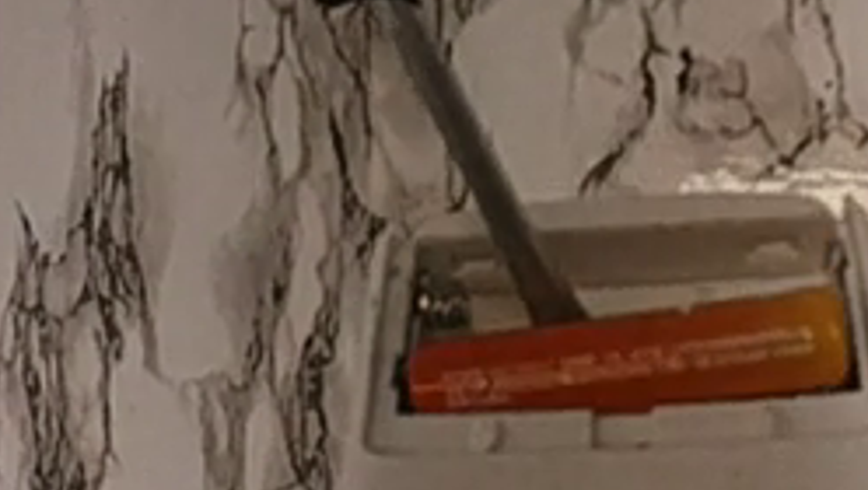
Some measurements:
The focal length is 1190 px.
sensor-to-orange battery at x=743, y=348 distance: 11.0 cm
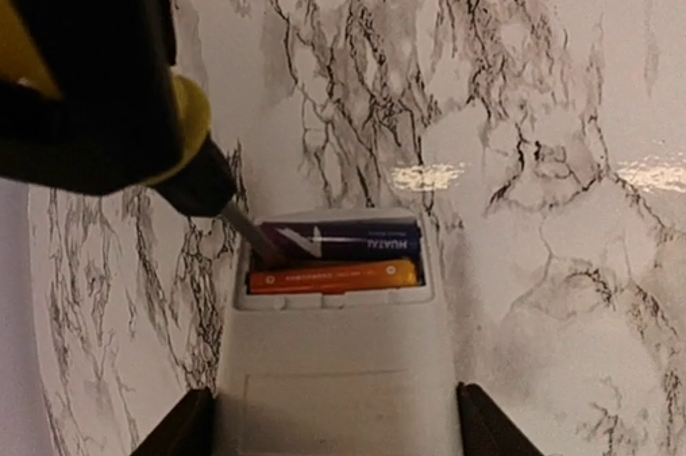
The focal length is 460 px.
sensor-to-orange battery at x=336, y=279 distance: 10.9 cm
